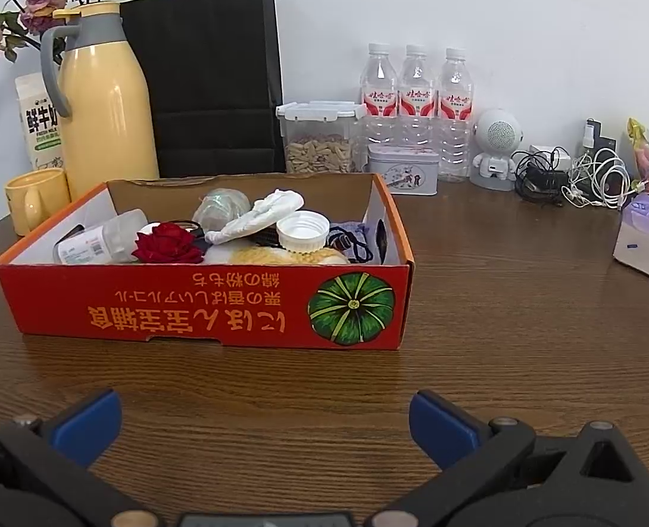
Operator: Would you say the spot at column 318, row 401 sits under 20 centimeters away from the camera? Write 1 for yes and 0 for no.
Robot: 0
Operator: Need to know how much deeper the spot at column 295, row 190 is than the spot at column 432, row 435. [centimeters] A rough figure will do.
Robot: 37 centimeters.
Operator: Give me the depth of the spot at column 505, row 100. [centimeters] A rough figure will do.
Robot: 69 centimeters.
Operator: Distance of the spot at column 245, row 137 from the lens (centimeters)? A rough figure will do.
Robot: 64 centimeters.
